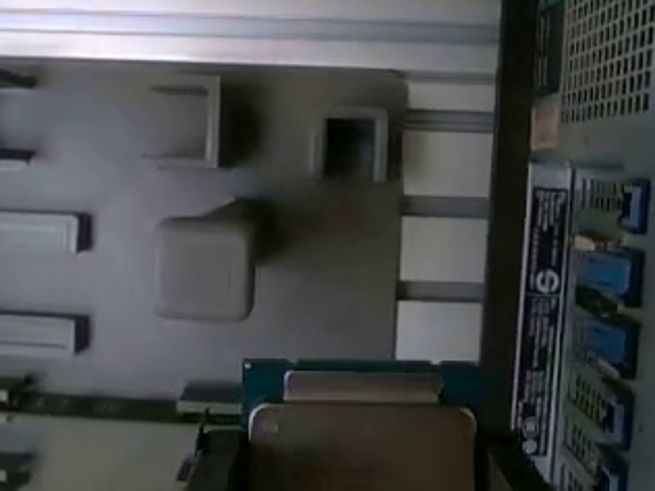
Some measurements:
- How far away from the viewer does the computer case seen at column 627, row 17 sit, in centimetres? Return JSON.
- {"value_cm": 24.8}
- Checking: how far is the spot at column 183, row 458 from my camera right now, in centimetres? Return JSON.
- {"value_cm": 38.2}
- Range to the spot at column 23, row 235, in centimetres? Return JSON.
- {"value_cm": 36.5}
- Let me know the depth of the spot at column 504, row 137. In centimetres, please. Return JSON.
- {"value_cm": 35.8}
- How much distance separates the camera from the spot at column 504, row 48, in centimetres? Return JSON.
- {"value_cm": 35.4}
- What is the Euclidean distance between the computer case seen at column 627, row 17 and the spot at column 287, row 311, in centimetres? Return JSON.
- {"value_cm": 19.7}
